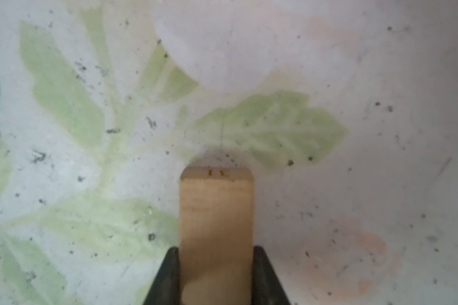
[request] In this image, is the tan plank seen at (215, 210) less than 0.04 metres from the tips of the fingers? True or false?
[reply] true
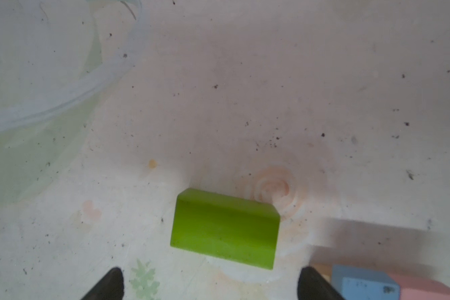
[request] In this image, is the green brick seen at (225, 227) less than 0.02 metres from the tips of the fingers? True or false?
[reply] false
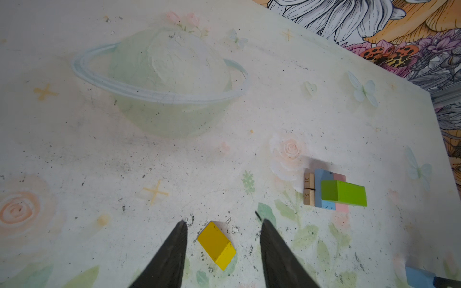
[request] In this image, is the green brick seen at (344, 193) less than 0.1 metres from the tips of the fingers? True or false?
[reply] false
